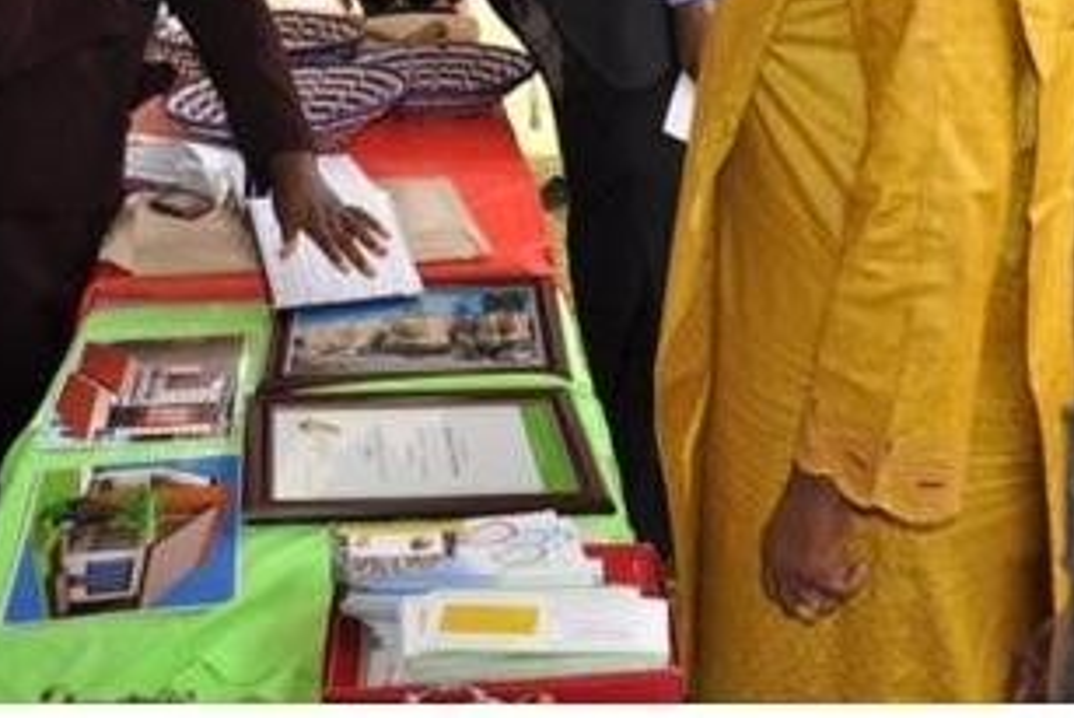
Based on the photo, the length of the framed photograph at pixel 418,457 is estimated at 0.35 metres.
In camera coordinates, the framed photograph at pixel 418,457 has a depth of 2.78 metres.
